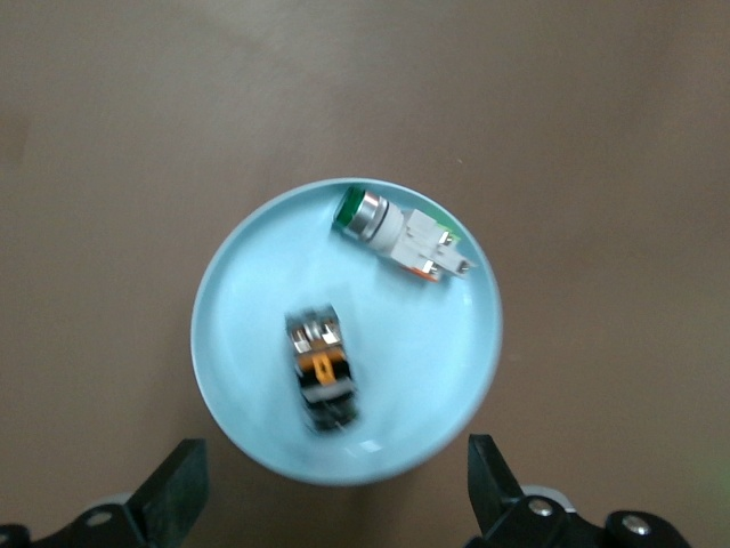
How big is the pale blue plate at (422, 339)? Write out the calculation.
Real span ≈ 18.7 cm
Edges: (192, 331), (500, 331)
Apparent span = 500 - 192 = 308 px
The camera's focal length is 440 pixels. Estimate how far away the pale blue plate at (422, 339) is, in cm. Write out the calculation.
Distance = focal length * real span / apparent span = 440 * 18.7 / 308 = 26.7 cm
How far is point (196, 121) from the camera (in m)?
0.241
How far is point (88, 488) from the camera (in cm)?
25.8
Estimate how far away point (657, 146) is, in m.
0.309
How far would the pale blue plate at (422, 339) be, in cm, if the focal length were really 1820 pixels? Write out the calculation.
Distance = focal length * real span / apparent span = 1820 * 18.7 / 308 = 110.5 cm
